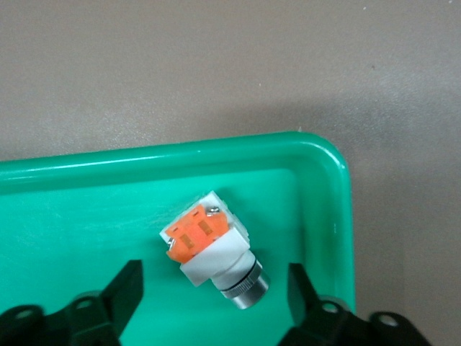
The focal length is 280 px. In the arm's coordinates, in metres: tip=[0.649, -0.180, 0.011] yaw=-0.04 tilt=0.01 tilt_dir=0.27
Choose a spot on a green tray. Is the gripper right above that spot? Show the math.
Green tray: at (81, 214)
Spot straight below the gripper: (215, 281)
Offset right in the picture ≈ -0.084 m
Offset up in the picture ≈ 0.040 m
Picture right, in the arm's axes = (cos(yaw), sin(yaw)) = (cos(-0.04), sin(-0.04)) = (0.999, -0.040)
Picture up, in the arm's axes = (-sin(yaw), cos(yaw)) = (0.040, 0.999)
Move = offset right * picture right + offset up * picture up = -0.084 * (0.999, -0.040) + 0.040 * (0.040, 0.999) = (-0.082, 0.043) m
New position = tip + move = (0.649, -0.180) + (-0.082, 0.043) = (0.567, -0.137) m
Distance to move = sqrt((-0.082)^2 + 0.043^2) = 0.093 m
Lined up (within 0.02 m)? 0.093 >= 0.02, so no
